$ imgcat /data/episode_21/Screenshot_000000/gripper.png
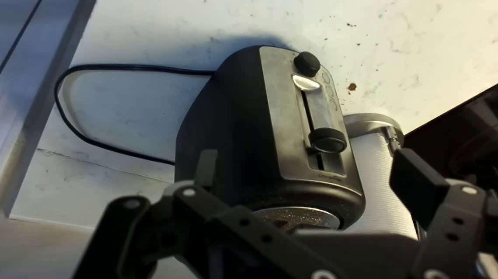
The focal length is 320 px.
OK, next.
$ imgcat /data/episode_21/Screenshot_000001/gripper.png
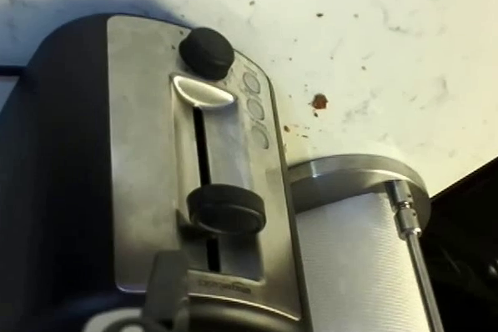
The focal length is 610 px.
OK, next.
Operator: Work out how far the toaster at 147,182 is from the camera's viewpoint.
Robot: I'd say 26.5 centimetres.
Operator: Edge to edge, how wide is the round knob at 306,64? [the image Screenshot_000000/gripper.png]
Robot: 2.7 centimetres wide.
